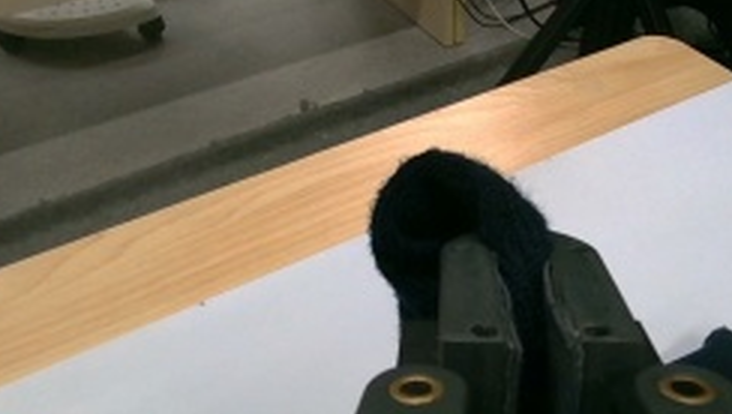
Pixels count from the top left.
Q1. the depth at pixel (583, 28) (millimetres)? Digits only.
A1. 1390

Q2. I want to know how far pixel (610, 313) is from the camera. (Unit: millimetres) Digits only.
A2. 80

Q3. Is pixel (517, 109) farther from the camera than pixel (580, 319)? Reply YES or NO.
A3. YES

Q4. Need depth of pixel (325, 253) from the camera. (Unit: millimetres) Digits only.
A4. 327

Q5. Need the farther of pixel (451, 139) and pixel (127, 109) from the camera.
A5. pixel (127, 109)

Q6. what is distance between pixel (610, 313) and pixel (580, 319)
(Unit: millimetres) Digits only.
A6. 4

